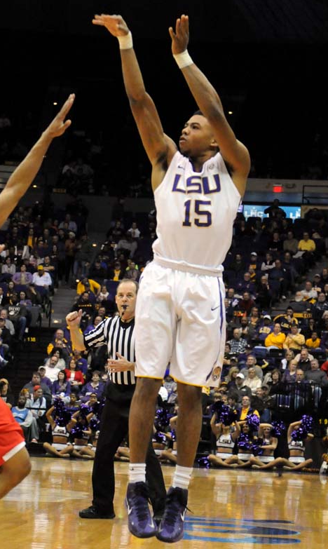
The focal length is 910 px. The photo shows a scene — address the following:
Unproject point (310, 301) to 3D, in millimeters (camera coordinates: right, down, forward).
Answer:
(3242, 585, 20288)

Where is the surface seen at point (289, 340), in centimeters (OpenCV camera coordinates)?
(240, 126, 1762)

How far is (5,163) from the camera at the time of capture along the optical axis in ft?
96.7

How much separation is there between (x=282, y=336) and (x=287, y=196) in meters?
12.3

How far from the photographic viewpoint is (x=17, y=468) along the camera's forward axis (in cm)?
541

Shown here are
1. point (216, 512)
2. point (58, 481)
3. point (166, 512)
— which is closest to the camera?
point (166, 512)

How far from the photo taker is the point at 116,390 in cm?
811

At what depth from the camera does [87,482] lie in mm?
11610

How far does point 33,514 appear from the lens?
328 inches

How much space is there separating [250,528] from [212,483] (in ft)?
13.2

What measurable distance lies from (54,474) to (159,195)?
7.75 meters

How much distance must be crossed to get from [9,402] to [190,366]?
11462 mm

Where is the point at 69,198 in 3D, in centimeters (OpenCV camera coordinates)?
(-292, -236, 2814)

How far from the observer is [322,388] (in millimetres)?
15301

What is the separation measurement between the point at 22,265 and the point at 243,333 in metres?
6.79

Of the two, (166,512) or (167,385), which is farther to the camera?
(167,385)

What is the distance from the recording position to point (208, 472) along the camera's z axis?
13960mm

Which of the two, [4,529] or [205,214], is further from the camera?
[4,529]

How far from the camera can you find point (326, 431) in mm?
14785

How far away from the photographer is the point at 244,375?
15.9 m

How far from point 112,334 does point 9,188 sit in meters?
2.92

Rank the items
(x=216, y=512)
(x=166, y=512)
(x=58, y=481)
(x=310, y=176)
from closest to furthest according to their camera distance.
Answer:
(x=166, y=512) → (x=216, y=512) → (x=58, y=481) → (x=310, y=176)
